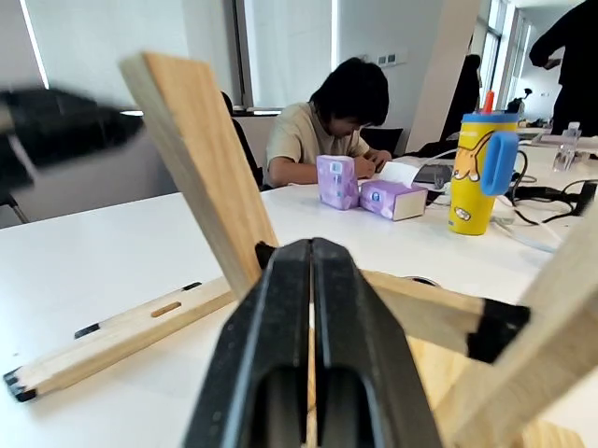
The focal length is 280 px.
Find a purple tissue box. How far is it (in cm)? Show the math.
Position in the image: (337, 181)
Edge pixels: (336, 156), (339, 208)
Size in the image = √((339 − 336)² + (208 − 156)²) = 52 px
True size ≈ 12.2 cm
Depth = focal length × true size / size in the image = 280 × 12.2 / 52 = 65.7 cm
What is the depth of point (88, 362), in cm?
25.2
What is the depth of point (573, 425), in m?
0.20
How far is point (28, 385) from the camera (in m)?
0.23
